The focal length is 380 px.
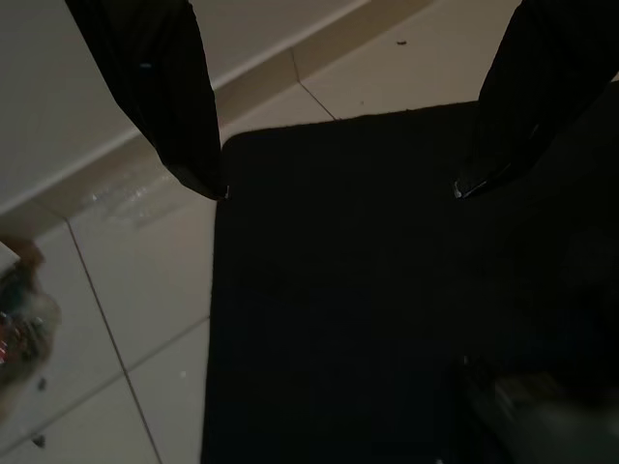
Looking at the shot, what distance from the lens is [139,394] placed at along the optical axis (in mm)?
621

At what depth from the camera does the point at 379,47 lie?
849 millimetres

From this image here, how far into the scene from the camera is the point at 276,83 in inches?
33.18

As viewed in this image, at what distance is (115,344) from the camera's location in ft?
2.19

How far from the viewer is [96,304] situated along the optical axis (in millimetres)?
703

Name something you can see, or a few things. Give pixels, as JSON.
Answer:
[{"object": "dark floor mat", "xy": [388, 290]}]

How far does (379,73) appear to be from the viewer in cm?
82.4

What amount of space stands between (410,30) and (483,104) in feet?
2.95

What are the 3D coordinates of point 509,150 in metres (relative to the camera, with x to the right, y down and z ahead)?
(0.044, -0.020, 0.084)

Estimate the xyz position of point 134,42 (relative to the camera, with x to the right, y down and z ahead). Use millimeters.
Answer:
(-30, -34, 64)

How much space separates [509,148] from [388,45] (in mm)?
881

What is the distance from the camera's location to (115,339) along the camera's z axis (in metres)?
0.67

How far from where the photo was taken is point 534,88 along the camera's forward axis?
7.3cm
